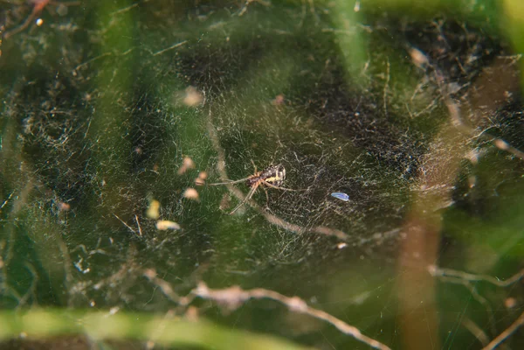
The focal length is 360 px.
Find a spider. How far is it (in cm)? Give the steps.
Position in the image: (258, 179)
Edges: (210, 185), (285, 171)
Apparent size = √((285 − 210)² + (185 − 171)²) = 76 px
Physical size ≈ 1.0 cm
Distance = focal length × physical size ÷ apparent size = 360 × 1.0 ÷ 76 = 4.7 cm
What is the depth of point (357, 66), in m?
0.04
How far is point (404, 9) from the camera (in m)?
0.04
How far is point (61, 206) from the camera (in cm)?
4.8
